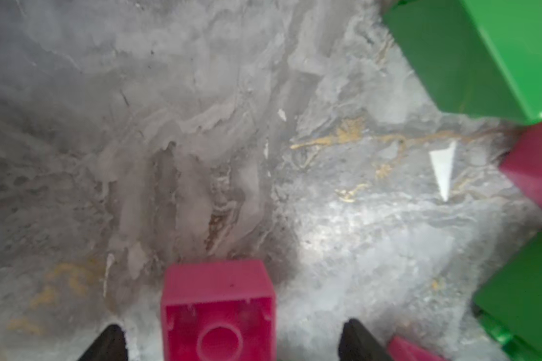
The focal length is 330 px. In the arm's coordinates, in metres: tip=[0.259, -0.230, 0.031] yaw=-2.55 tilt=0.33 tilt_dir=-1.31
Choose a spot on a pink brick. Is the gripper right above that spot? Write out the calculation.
Pink brick: at (218, 333)
Where the gripper would land: (228, 341)
Offset right in the picture ≈ -0.002 m
Offset up in the picture ≈ 0.000 m
Picture right, in the arm's axes = (cos(yaw), sin(yaw)) = (cos(-2.55), sin(-2.55)) = (-0.830, -0.558)
Picture up, in the arm's axes = (-sin(yaw), cos(yaw)) = (0.558, -0.830)
Move = offset right * picture right + offset up * picture up = -0.002 * (-0.830, -0.558) + 0.000 * (0.558, -0.830) = (0.002, 0.001) m
New position = tip + move = (0.259, -0.230) + (0.002, 0.001) = (0.261, -0.229) m
Distance to move = sqrt(0.002^2 + 0.001^2) = 0.002 m
Lined up (within 0.02 m)? 0.002 < 0.02, so yes
